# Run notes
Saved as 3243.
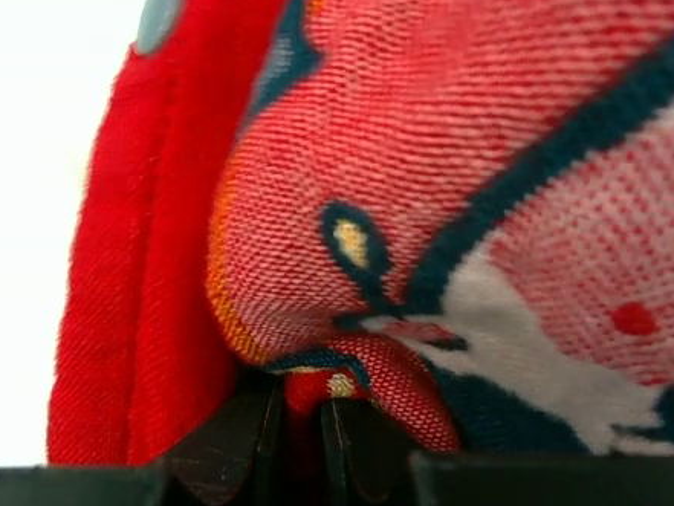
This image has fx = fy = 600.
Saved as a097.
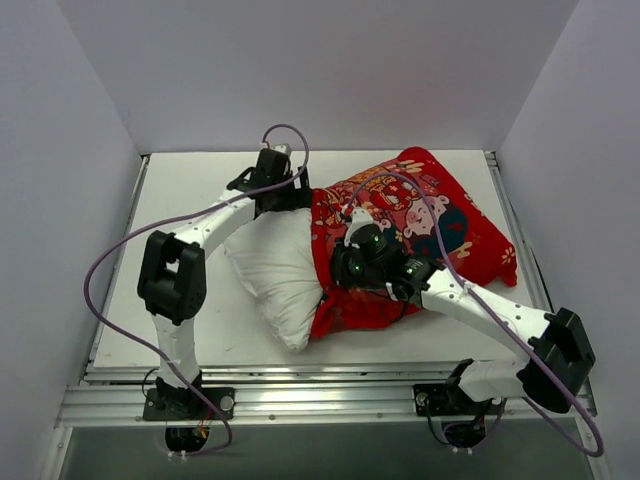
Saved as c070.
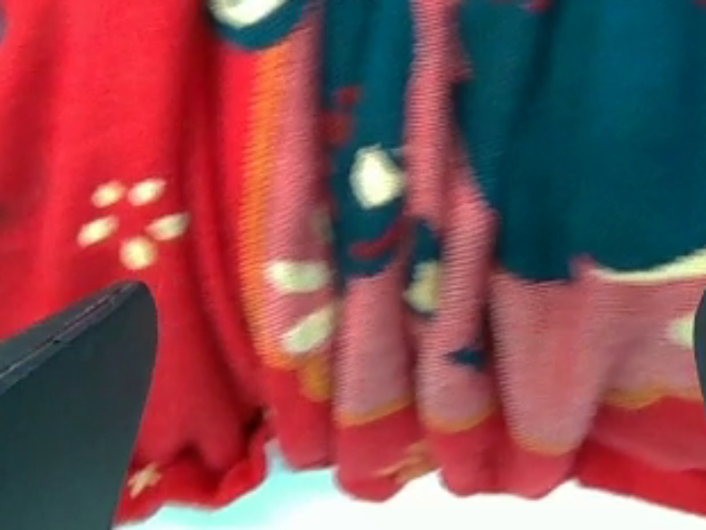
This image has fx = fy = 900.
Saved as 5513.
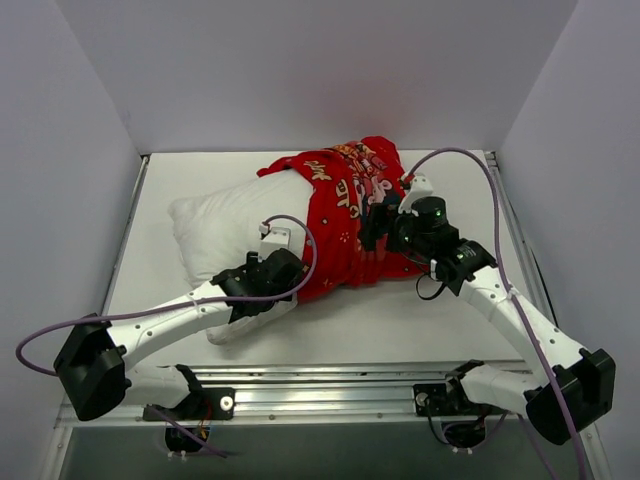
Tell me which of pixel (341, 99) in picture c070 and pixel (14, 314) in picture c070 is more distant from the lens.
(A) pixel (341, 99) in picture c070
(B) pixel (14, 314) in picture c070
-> (B) pixel (14, 314) in picture c070
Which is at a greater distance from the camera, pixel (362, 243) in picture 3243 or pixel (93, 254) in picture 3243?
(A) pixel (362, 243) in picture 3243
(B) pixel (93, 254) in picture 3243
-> (B) pixel (93, 254) in picture 3243
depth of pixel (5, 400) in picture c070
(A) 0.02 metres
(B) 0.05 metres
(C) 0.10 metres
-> (C) 0.10 metres
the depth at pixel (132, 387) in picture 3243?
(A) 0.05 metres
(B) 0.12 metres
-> (B) 0.12 metres
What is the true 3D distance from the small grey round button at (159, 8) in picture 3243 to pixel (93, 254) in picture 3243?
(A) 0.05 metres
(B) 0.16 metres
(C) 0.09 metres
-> (A) 0.05 metres
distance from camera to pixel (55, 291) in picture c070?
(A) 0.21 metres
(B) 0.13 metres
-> (A) 0.21 metres
